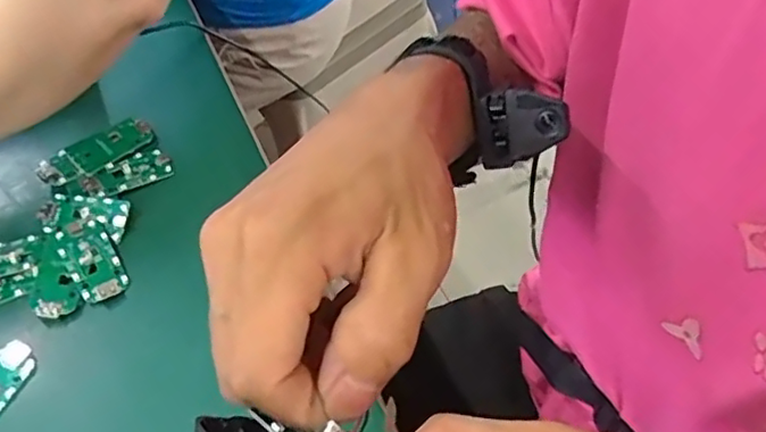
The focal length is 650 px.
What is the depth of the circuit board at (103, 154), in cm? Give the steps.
Opposite edges: (39, 178), (150, 126)
True span: about 9.3 cm
Span in the image = sqrt((150 - 39)^2 + (178 - 126)^2) = 123 px
Depth = focal length * true span / span in the image = 650 * 9.3 / 123 = 49.1 cm
